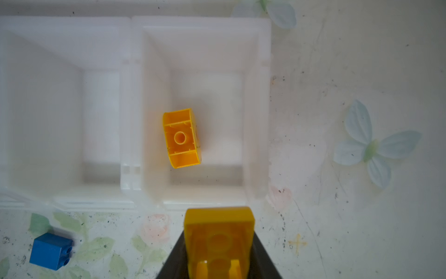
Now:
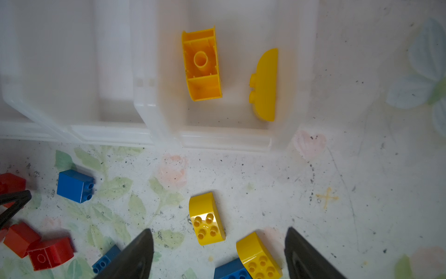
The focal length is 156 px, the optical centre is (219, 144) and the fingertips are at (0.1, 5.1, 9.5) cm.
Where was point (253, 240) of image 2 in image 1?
out of view
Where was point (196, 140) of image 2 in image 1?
[177, 205]
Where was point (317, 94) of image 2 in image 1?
[281, 155]
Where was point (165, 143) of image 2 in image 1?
[149, 210]
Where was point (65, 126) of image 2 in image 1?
[47, 200]
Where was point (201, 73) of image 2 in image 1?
[181, 149]
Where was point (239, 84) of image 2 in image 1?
[215, 147]
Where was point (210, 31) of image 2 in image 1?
[187, 111]
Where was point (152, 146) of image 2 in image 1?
[136, 211]
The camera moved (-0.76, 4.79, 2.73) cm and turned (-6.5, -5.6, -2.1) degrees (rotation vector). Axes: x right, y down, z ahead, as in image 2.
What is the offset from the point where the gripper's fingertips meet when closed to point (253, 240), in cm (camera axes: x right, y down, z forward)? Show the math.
Same point in image 1: out of view, so can't triangulate
Depth by eye ≈ 20.4 cm
Right of the camera ≈ 4.5 cm
Down from the camera ≈ 11.6 cm
Offset = (right, down, depth) - fingertips = (4.5, 11.6, 20.4) - (0.1, 5.1, 9.5) = (4.4, 6.5, 10.9) cm
Between the fingers? no
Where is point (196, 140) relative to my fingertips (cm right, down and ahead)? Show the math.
Same point in image 1: (177, 205)
Lens distortion: small, but non-square pixels can throw off triangulation
Depth by eye ≈ 16.6 cm
Right of the camera = (x - centre x) × depth / focal length = (196 - 219) × 16.6 / 156 = -2.4 cm
Down from the camera = (y - centre y) × depth / focal length = (140 - 144) × 16.6 / 156 = -0.4 cm
Offset = (right, down, depth) - fingertips = (-2.4, -0.4, 16.6) - (0.1, 5.1, 9.5) = (-2.5, -5.5, 7.1) cm
Between the fingers? no
